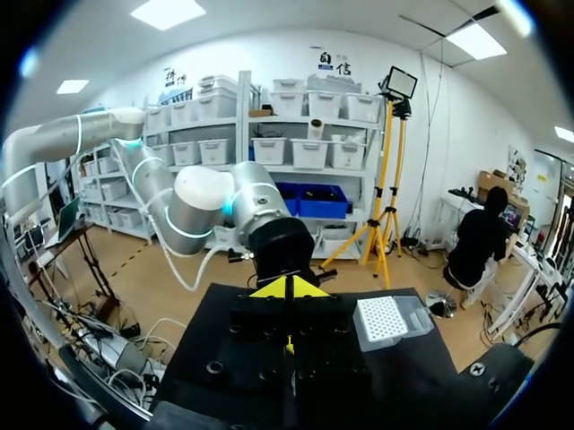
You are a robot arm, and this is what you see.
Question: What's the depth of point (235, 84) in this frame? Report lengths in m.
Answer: About 1.48 meters

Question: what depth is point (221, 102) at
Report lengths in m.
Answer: About 1.41 meters

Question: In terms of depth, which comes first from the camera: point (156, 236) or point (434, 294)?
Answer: Point (434, 294)

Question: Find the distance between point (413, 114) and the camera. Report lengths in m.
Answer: About 1.67 meters

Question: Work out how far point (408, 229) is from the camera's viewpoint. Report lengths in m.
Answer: About 2.18 meters

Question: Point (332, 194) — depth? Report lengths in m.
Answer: About 1.93 meters

